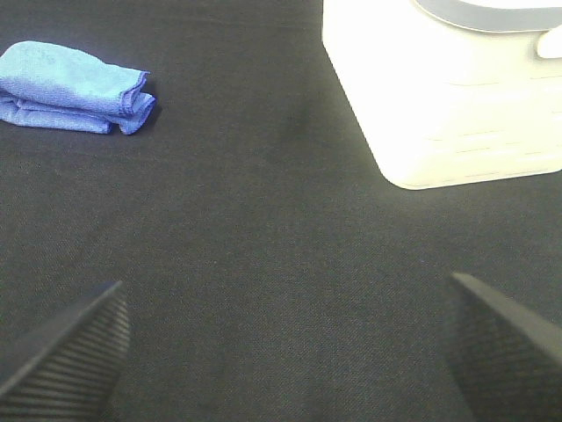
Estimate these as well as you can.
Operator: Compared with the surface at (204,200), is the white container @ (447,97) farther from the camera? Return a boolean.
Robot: false
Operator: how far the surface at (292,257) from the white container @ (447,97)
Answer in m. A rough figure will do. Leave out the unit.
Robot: 0.19
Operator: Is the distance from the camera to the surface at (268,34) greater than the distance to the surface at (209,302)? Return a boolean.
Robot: true
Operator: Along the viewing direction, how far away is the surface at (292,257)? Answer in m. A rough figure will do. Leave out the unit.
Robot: 0.41
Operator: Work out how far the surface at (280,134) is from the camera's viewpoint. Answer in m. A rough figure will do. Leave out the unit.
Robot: 0.52
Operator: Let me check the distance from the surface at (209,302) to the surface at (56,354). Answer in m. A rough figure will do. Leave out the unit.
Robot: 0.30
